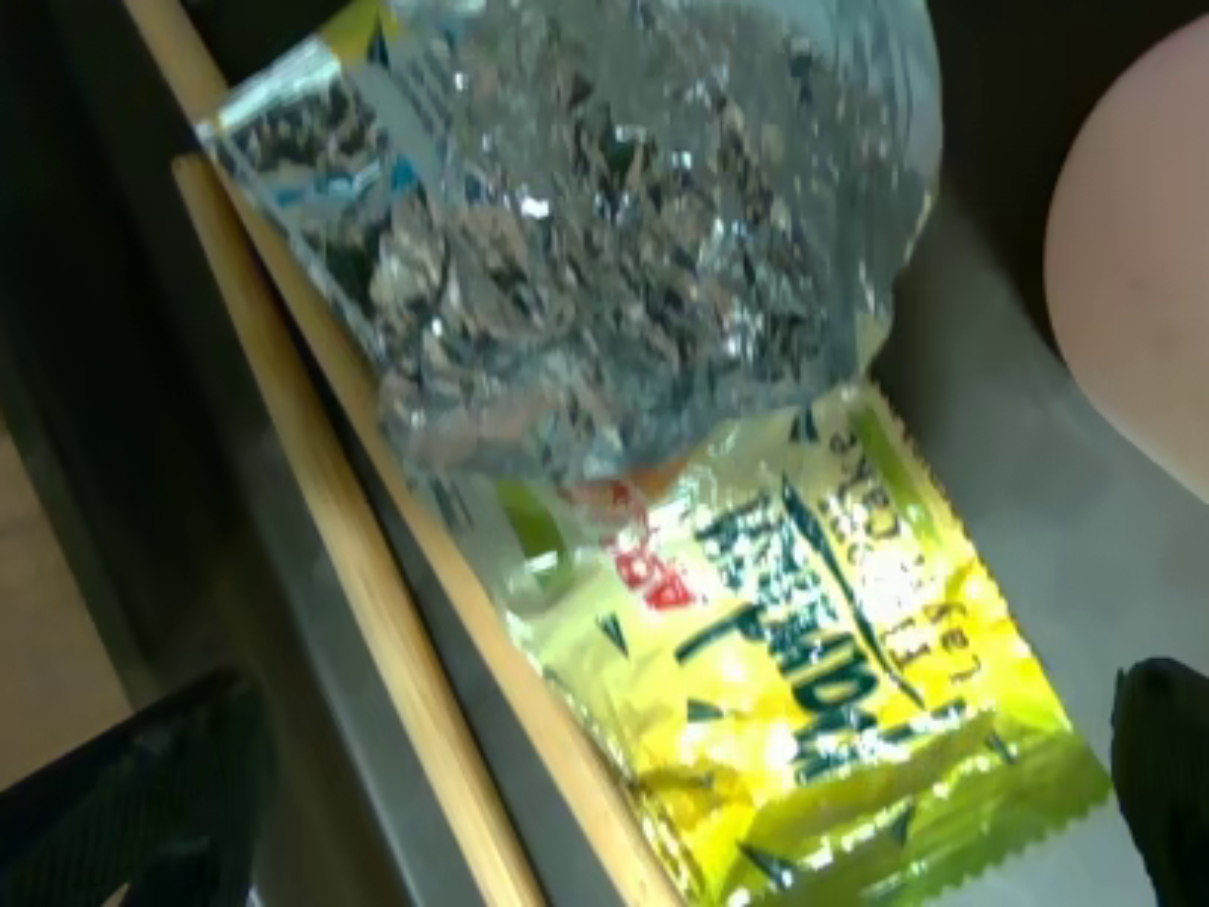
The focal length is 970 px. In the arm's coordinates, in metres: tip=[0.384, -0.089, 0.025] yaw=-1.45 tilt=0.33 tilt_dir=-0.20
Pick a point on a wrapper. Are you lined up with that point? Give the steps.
Wrapper: pixel (757, 609)
Spot straight below the gripper: (667, 627)
Gap right in the picture ≈ 0.011 m
Gap up in the picture ≈ 0.002 m
Picture right, in the arm's axes = (cos(yaw), sin(yaw)) = (cos(-1.45), sin(-1.45)) = (0.121, -0.993)
Picture up, in the arm's axes = (-sin(yaw), cos(yaw)) = (0.993, 0.121)
Move = gap right × picture right + gap up × picture up = 0.011 × (0.121, -0.993) + 0.002 × (0.993, 0.121) = (0.003, -0.011) m
New position = tip + move = (0.384, -0.089) + (0.003, -0.011) = (0.387, -0.100) m
Distance to move = √(0.003² + (-0.011)²) = 0.011 m
Lined up (within 0.02 m)? 0.011 < 0.02, so yes
